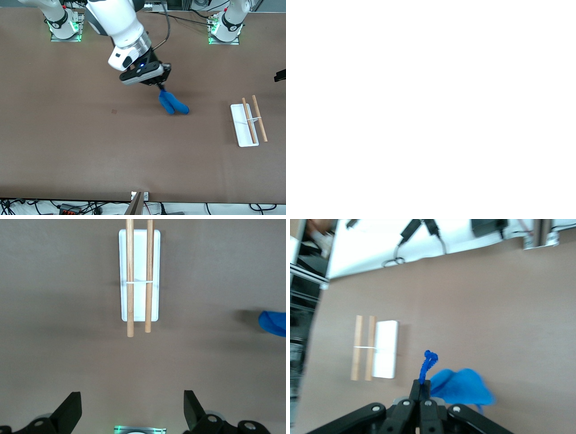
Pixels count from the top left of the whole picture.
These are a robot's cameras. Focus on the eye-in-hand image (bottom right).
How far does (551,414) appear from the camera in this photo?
1.429ft

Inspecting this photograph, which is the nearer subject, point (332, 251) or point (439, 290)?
point (439, 290)

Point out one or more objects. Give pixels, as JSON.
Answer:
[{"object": "towel", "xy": [462, 386]}]

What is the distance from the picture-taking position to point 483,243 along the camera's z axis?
61.6 cm

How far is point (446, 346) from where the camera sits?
61.4cm

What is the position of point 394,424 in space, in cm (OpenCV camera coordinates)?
(-2.1, 5.1, 9.0)

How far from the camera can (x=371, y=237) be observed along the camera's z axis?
3.141 ft

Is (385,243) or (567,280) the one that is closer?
(567,280)

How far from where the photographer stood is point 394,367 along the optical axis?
0.71 meters

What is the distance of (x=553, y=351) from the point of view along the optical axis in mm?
459

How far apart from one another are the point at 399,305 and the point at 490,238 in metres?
0.44

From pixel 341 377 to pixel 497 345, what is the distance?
766mm

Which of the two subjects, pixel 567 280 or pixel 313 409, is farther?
pixel 313 409

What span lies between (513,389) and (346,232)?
127.5 centimetres

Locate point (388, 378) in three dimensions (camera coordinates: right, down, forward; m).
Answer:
(-0.191, 0.213, 0.714)

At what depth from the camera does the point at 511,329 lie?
1.706 feet

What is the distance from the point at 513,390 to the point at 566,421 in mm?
128

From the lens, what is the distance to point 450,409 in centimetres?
10.9
